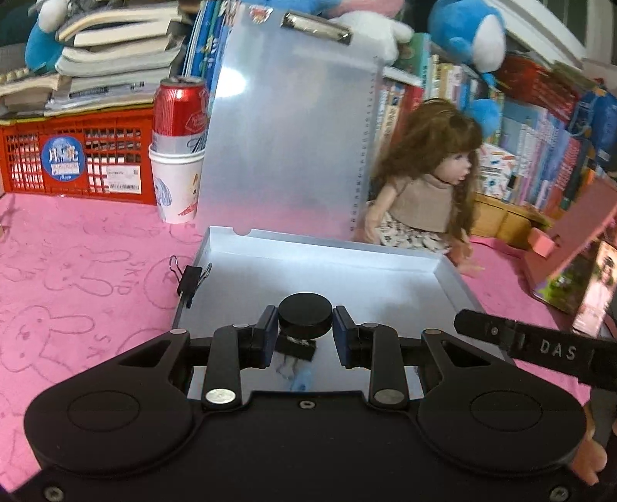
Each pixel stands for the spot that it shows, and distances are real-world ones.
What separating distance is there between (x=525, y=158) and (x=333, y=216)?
0.446 meters

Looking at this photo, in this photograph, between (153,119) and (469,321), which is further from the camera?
(153,119)

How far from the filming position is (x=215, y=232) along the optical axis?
12.20 inches

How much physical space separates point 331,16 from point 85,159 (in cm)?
48.2

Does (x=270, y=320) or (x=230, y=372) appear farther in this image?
(x=270, y=320)

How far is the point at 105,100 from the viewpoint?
27.7cm

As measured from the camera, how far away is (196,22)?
0.279 m

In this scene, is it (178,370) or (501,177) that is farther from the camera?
(501,177)

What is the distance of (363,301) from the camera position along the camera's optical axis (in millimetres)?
301

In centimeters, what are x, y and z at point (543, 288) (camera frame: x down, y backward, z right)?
(7.7, -36.9, 40.9)

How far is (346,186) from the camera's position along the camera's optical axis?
0.390 metres

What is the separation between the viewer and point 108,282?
24.4cm

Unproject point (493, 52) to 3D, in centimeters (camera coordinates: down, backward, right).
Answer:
(-37.3, -37.9, 36.3)

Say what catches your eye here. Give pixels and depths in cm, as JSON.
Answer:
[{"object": "shallow white open box", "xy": [443, 270], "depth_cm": 35.5}, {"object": "round black lid", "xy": [305, 314], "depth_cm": 13.4}]

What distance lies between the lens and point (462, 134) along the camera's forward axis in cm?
31.7

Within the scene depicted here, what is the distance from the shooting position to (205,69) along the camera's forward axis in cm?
31.7

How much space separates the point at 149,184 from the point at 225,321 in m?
0.257

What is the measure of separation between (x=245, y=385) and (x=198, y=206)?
224 millimetres
